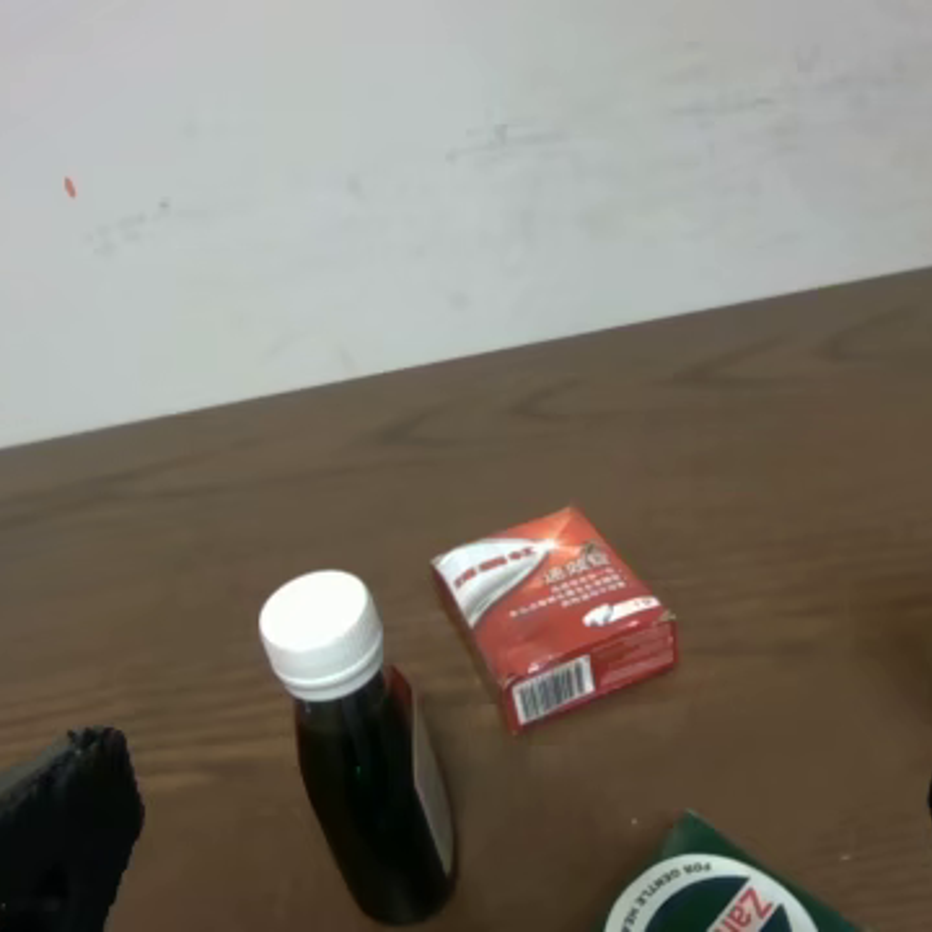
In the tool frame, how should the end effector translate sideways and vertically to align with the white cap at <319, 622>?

5.0 cm to the left, 6.1 cm down

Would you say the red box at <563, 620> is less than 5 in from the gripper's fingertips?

no

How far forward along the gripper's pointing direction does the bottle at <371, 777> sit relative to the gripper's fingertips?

9.9 cm

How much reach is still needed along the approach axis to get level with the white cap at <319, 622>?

10.9 cm

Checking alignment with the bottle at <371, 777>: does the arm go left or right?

left

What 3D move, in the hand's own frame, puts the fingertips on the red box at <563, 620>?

1.9 cm to the right, 11.9 cm down, 18.9 cm forward

